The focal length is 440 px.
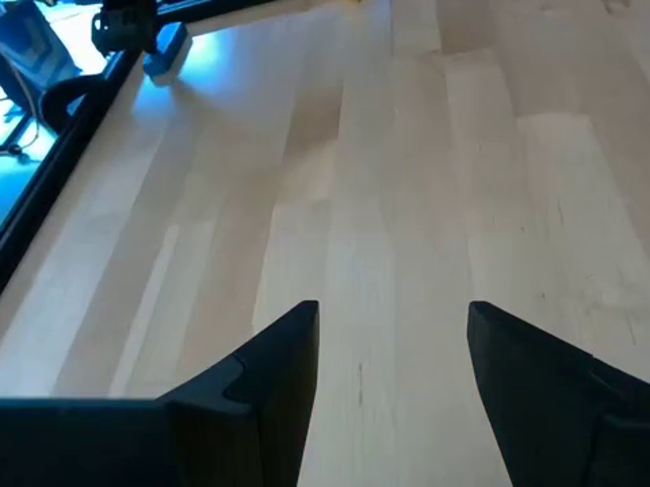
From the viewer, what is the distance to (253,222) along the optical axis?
33.4 centimetres

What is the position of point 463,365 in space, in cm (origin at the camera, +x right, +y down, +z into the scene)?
(7.3, 6.4, 22.6)

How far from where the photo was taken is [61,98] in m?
0.504

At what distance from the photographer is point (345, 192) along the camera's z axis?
1.064 ft

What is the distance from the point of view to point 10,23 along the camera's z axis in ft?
7.306

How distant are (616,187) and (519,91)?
0.378ft

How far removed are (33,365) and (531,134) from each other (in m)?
0.388

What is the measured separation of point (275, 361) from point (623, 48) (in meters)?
0.391

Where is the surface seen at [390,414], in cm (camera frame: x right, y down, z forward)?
(3.4, 8.8, 22.3)

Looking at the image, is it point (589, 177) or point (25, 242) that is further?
point (25, 242)

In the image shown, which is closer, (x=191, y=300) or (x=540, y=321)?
(x=540, y=321)

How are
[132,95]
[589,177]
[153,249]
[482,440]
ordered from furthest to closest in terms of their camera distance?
[132,95] → [153,249] → [589,177] → [482,440]

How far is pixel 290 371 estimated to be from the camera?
74 millimetres

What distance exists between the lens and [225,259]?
320 mm

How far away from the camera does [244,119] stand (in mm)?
418

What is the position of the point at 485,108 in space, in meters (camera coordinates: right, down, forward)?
(0.124, -0.104, 0.333)

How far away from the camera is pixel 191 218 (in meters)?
0.357

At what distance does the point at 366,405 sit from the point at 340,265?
9.2cm

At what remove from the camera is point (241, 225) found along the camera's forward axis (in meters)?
0.335

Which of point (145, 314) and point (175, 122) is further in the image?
point (175, 122)

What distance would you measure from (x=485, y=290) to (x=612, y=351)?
0.069m

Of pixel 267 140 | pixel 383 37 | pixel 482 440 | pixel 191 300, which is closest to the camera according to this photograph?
pixel 482 440

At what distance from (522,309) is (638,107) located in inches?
7.01
